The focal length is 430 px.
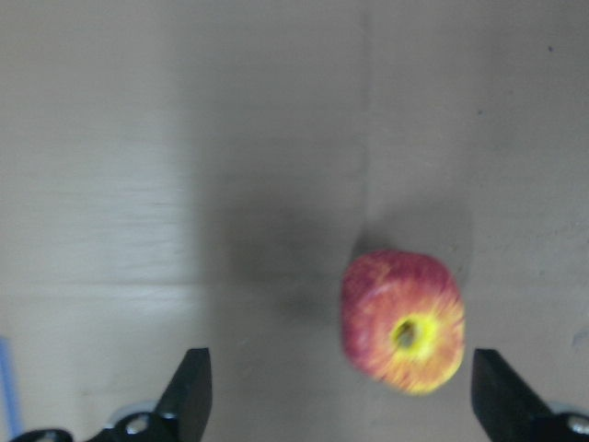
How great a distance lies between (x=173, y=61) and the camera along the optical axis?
21.5 cm

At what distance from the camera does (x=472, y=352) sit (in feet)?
0.84

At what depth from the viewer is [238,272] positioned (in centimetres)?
24.2

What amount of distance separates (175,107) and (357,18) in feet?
0.33

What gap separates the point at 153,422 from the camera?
10.2 centimetres

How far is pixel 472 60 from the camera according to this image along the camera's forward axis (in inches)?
8.49

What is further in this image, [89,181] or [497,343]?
[497,343]

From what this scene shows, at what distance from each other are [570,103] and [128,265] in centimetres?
25.2

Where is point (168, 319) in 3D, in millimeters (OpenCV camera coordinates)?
(-77, 57, 248)

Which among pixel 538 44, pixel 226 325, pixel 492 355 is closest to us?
pixel 492 355

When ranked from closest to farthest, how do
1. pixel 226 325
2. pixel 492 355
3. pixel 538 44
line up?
pixel 492 355 < pixel 538 44 < pixel 226 325

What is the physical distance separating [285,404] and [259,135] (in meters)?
0.16

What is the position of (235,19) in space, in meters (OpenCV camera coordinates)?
(-0.033, -0.099, 0.210)

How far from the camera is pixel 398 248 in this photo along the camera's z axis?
240 mm

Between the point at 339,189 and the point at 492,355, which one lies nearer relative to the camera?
the point at 492,355

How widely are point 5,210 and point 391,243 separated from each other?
0.699 ft

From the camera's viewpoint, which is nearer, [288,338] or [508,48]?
[508,48]

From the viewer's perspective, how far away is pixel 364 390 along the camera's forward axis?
0.856 ft

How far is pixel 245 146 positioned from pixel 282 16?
0.218ft

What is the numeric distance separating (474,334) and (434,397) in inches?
1.85

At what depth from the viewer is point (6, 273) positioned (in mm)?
242

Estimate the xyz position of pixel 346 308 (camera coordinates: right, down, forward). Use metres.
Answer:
(0.020, 0.039, 0.192)

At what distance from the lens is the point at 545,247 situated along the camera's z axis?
24.1 cm
